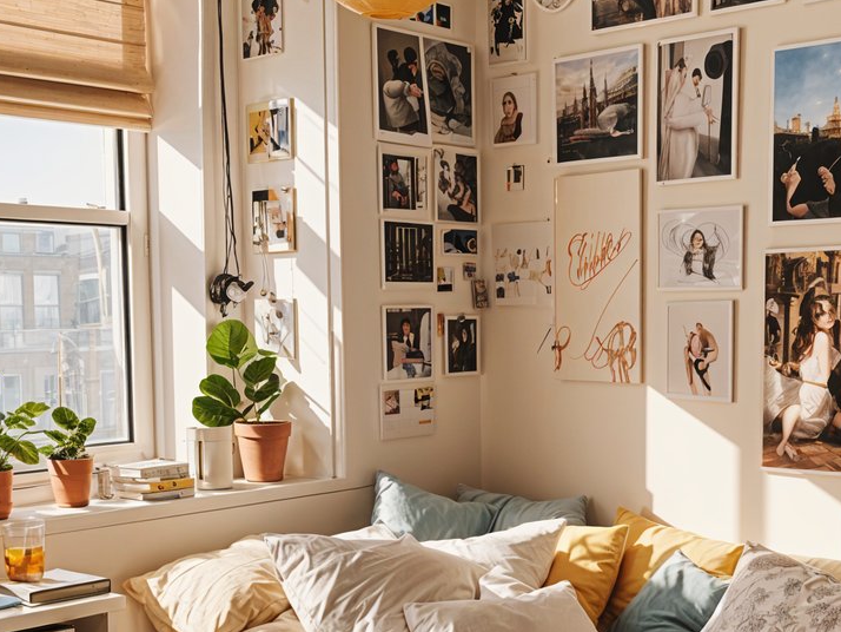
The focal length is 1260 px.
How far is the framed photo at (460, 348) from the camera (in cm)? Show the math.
Edges: (462, 314), (462, 374)
Physical size ≈ 18.1 cm
Size in pixels = 374 − 314 = 60 px
Depth = focal length × physical size ÷ size in pixels = 1260 × 18.1 ÷ 60 = 380.1 cm
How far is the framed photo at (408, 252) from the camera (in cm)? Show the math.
Edges: (408, 221), (408, 284)
Physical size ≈ 17.9 cm
Size in pixels = 284 − 221 = 63 px
Depth = focal length × physical size ÷ size in pixels = 1260 × 17.9 ÷ 63 = 358.0 cm
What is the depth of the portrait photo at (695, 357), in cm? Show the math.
Edges: (702, 300), (702, 399)
Physical size ≈ 25.5 cm
Size in pixels = 399 − 300 = 99 px
Depth = focal length × physical size ÷ size in pixels = 1260 × 25.5 ÷ 99 = 324.5 cm
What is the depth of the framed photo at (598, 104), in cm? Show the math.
Edges: (598, 52), (598, 160)
Physical size ≈ 29.5 cm
Size in pixels = 160 − 52 = 108 px
Depth = focal length × physical size ÷ size in pixels = 1260 × 29.5 ÷ 108 = 344.2 cm
